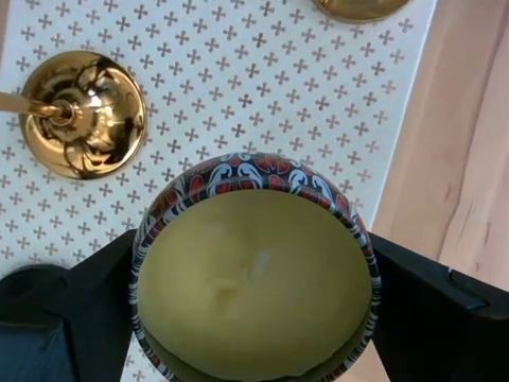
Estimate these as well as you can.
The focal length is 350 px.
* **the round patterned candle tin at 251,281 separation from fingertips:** 2 cm
